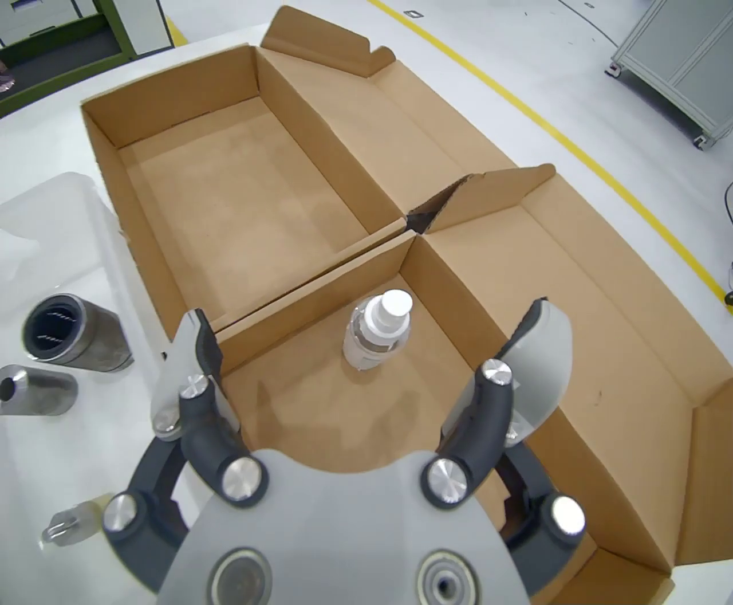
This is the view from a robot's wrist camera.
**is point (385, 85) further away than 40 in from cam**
no

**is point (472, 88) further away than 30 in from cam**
yes

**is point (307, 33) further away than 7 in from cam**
yes

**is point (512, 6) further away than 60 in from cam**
yes

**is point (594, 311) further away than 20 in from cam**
no

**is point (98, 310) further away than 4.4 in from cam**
yes

